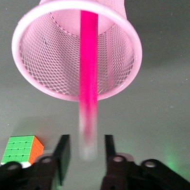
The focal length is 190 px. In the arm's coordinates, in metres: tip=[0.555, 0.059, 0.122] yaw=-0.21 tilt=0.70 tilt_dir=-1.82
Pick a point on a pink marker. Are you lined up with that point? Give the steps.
Pink marker: at (88, 62)
Going straight down, the gripper lands at: (93, 62)
Offset right in the picture ≈ 0.005 m, ignoring height (the point only appears left of the landing spot because of the viewpoint)
Offset up in the picture ≈ 0.082 m
Picture right, in the arm's axes = (cos(yaw), sin(yaw)) = (cos(-0.21), sin(-0.21)) = (0.978, -0.208)
Picture up, in the arm's axes = (-sin(yaw), cos(yaw)) = (0.208, 0.978)
Move = offset right * picture right + offset up * picture up = 0.005 * (0.978, -0.208) + 0.082 * (0.208, 0.978) = (0.022, 0.079) m
Target = tip + move = (0.555, 0.059) + (0.022, 0.079) = (0.577, 0.138) m
Distance to move = sqrt(0.022^2 + 0.079^2) = 0.082 m
Lined up (within 0.02 m)? 0.082 >= 0.02, so no
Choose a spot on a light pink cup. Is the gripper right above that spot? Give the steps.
Light pink cup: at (30, 58)
Going straight down, the gripper lands at: (93, 62)
Offset right in the picture ≈ -0.043 m
Offset up in the picture ≈ 0.072 m
Picture right, in the arm's axes = (cos(yaw), sin(yaw)) = (cos(-0.21), sin(-0.21)) = (0.978, -0.208)
Picture up, in the arm's axes = (-sin(yaw), cos(yaw)) = (0.208, 0.978)
Move = offset right * picture right + offset up * picture up = -0.043 * (0.978, -0.208) + 0.072 * (0.208, 0.978) = (-0.027, 0.079) m
Target = tip + move = (0.555, 0.059) + (-0.027, 0.079) = (0.528, 0.138) m
Distance to move = sqrt((-0.027)^2 + 0.079^2) = 0.083 m
Lined up (within 0.02 m)? 0.083 >= 0.02, so no
